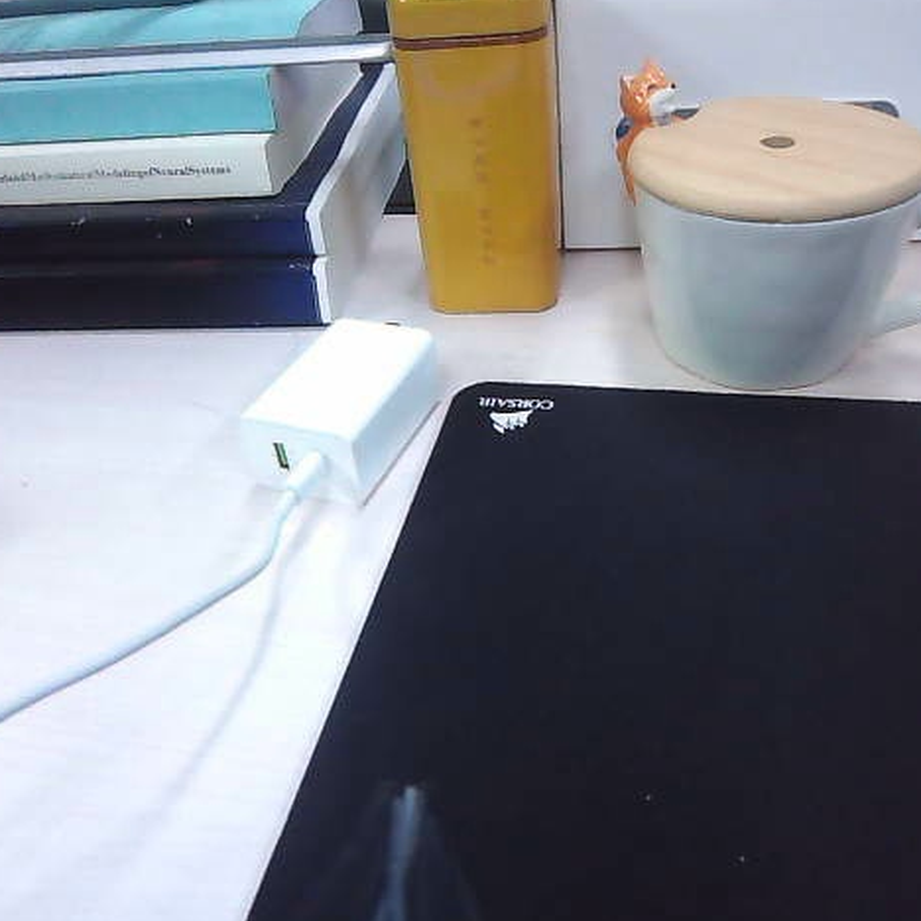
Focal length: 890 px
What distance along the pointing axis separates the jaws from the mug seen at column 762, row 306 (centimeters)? Approx. 23.4 centimeters.
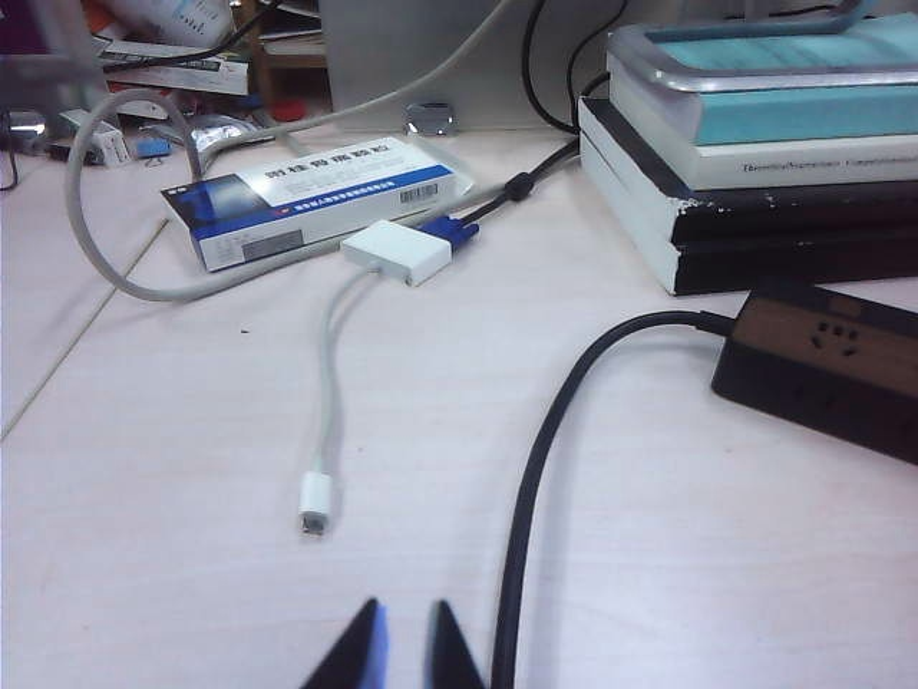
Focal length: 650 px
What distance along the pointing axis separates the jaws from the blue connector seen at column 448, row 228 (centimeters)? Approx. 35.0 centimeters.
